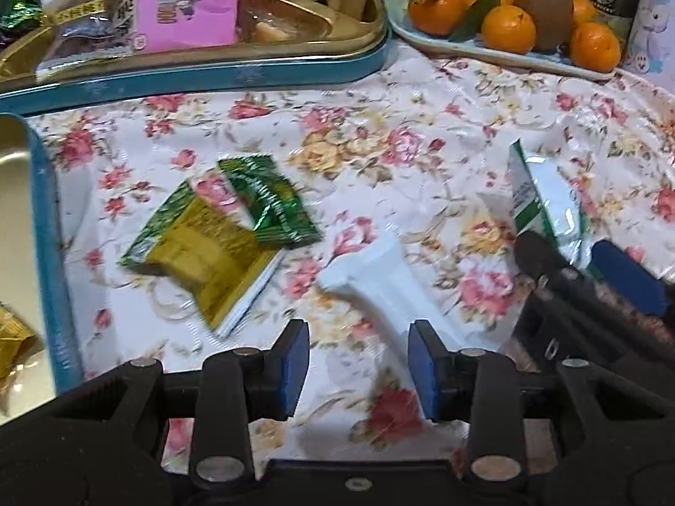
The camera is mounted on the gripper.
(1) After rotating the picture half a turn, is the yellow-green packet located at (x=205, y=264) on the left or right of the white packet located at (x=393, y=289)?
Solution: right
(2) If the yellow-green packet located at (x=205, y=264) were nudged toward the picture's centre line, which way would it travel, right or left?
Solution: right
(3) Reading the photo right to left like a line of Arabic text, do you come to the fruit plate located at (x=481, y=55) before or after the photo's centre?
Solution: before
